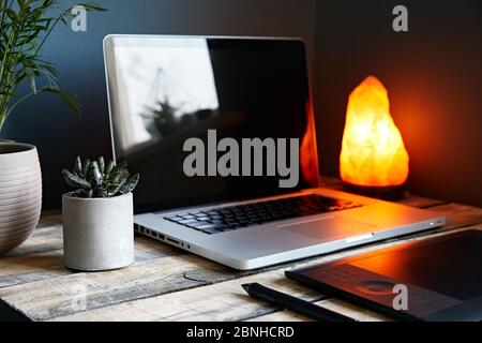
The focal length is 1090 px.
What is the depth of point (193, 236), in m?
1.265
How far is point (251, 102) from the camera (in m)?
1.463
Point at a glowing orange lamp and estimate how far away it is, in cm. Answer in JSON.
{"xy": [373, 145], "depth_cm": 151.5}
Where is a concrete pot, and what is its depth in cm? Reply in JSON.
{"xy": [98, 232], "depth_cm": 117.9}
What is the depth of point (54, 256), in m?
1.237
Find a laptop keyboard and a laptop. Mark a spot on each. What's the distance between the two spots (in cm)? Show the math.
Laptop keyboard: at (258, 213), depth ≈ 135.7 cm
Laptop: at (232, 151), depth ≈ 144.4 cm
Gap in the image plane ≈ 8.6 cm
Depth gap = 144.4 − 135.7 = 8.7 cm
Straight-line distance = √(gap in the image plane² + depth gap²) = √(8.6² + 8.7²) = 12.2 cm
